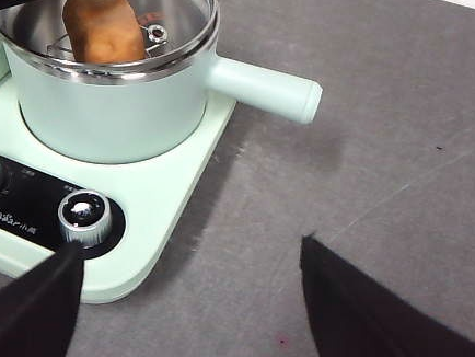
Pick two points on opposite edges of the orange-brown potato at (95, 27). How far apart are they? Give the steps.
True span ≈ 5.6 cm
Opposite edges: (65, 29), (140, 25)
Apparent span = √((140 − 65)² + (29 − 25)²) = 75 px
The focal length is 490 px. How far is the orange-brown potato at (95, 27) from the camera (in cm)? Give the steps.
Distance = focal length × true span ÷ apparent span = 490 × 5.6 ÷ 75 = 36.6 cm
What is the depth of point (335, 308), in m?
0.10
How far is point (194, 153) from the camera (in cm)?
39.0
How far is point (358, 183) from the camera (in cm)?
45.6
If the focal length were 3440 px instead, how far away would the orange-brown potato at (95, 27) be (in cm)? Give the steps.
Distance = focal length × true span ÷ apparent span = 3440 × 5.6 ÷ 75 = 256.9 cm
